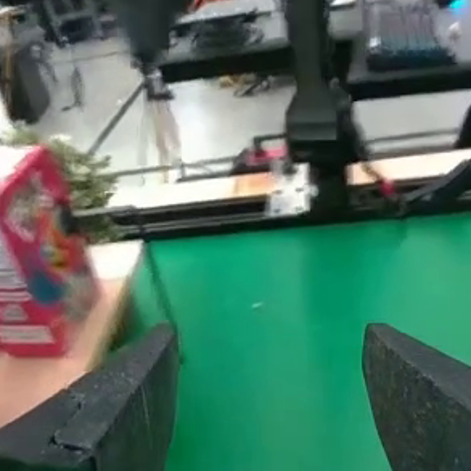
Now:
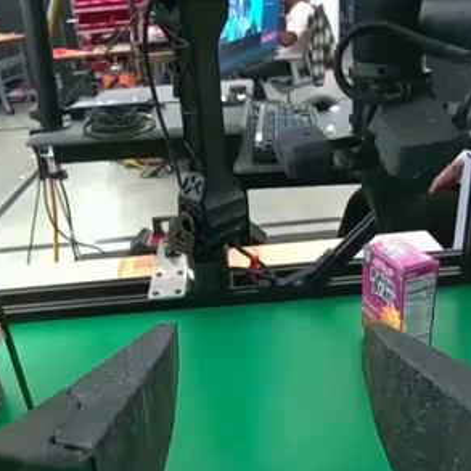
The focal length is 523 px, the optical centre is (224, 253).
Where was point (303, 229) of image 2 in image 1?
[415, 141]
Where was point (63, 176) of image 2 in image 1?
[169, 96]
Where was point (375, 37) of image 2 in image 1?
moved
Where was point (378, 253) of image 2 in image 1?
out of view
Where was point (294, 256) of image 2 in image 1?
[424, 169]
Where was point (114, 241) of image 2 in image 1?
[217, 162]
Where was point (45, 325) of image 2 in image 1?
[169, 244]
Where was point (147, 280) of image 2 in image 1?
[265, 198]
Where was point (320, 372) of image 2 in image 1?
[456, 290]
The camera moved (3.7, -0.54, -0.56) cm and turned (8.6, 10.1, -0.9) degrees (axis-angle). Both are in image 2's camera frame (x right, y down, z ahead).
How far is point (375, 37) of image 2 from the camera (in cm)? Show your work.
In image 1: it moved, so can't triangulate
Depth ≈ 39.2 cm
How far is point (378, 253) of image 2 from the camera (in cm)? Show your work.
In image 1: out of view, so can't triangulate
Depth ≈ 54.0 cm
